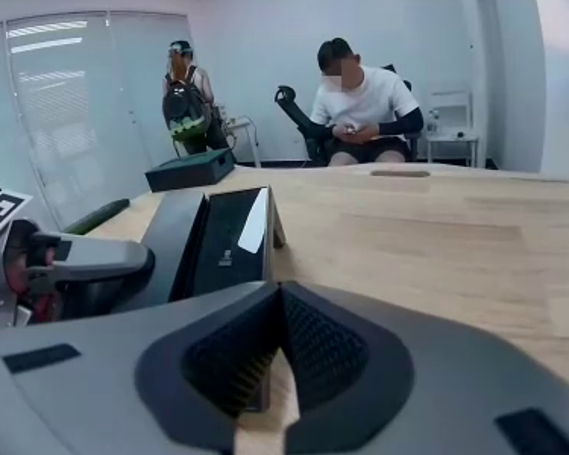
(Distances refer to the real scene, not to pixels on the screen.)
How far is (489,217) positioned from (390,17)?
7.322 ft

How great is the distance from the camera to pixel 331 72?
36.03 inches

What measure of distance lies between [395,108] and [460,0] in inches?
57.66

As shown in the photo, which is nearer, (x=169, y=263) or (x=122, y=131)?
(x=169, y=263)

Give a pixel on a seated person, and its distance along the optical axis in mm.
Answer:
(361, 109), 1103 mm

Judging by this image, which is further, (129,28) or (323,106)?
(129,28)

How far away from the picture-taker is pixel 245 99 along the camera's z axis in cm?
264.0

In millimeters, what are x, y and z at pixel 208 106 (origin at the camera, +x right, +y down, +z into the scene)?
(-641, -978, 1664)

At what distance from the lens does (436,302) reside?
18.8 centimetres

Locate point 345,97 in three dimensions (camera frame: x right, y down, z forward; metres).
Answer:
(0.341, -0.695, 1.094)

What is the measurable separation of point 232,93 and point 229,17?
101.7 centimetres

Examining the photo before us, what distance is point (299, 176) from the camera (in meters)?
0.515

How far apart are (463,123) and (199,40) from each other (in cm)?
340.0

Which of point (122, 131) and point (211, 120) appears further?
point (122, 131)

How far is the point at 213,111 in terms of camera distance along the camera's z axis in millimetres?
1810

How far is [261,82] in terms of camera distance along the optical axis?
2389mm

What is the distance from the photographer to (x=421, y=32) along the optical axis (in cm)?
133.8

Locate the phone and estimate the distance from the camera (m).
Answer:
(226, 231), 0.208 m

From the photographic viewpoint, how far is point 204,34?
7.704ft
